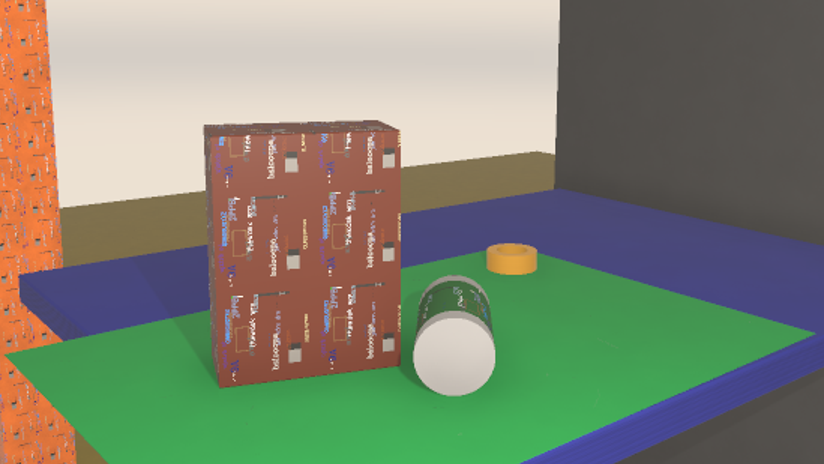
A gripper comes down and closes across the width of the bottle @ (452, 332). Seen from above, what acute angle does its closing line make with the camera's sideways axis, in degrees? 3 deg
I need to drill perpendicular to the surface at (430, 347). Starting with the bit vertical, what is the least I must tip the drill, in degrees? 90 deg
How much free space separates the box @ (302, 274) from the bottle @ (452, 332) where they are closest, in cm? 1.2 cm
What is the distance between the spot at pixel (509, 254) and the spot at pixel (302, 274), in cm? 31.9 cm
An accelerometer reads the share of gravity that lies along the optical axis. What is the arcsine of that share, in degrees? 14 deg
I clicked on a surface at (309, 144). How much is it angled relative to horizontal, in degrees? 90 deg
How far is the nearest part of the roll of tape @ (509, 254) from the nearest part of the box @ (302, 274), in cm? 21.2 cm
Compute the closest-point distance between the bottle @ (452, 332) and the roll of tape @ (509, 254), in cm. 15.3 cm
